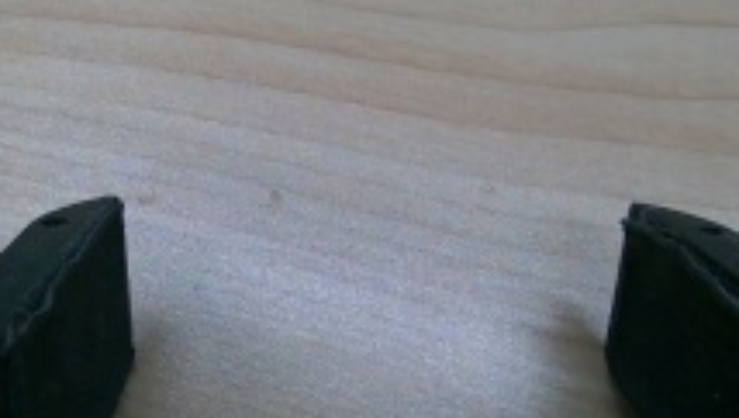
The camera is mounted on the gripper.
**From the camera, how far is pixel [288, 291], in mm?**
~110 mm

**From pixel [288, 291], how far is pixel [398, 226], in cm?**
~2 cm

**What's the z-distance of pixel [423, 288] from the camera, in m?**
~0.11 m

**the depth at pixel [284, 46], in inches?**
~5 in

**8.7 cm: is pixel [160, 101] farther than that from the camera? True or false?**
true

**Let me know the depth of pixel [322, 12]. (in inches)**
~5 in

